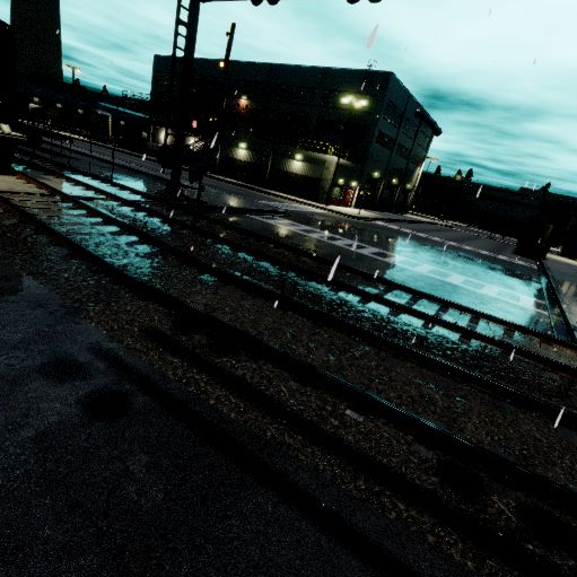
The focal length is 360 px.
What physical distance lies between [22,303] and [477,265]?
22.8m

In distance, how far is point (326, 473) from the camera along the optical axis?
3474 mm

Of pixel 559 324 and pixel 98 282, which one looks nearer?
pixel 98 282

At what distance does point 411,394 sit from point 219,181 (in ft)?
131

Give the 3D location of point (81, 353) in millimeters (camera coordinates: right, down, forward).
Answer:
(-2635, 841, 4494)

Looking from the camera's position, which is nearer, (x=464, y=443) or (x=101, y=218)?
(x=464, y=443)

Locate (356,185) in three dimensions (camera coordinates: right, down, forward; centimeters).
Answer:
(817, -1235, 4499)

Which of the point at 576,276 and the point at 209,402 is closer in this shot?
the point at 209,402

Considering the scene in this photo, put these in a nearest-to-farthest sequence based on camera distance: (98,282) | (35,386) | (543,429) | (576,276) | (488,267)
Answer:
(35,386) < (543,429) < (98,282) < (488,267) < (576,276)

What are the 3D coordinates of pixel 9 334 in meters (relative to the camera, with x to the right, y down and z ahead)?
(-3.59, 0.60, 4.53)

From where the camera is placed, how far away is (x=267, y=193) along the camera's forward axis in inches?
1527

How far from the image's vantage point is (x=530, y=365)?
24.0ft

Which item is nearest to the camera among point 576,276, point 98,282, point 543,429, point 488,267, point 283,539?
point 283,539

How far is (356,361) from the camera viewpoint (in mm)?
5758

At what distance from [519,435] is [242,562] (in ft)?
13.2

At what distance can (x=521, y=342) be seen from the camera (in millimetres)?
8643

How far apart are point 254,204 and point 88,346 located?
1977cm

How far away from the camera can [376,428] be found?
414 centimetres

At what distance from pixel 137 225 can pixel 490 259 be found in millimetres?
25963

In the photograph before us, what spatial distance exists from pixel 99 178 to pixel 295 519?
18693mm

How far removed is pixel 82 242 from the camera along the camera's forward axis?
8.43m

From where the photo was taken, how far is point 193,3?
49.2 ft

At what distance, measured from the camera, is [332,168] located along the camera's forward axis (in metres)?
38.3
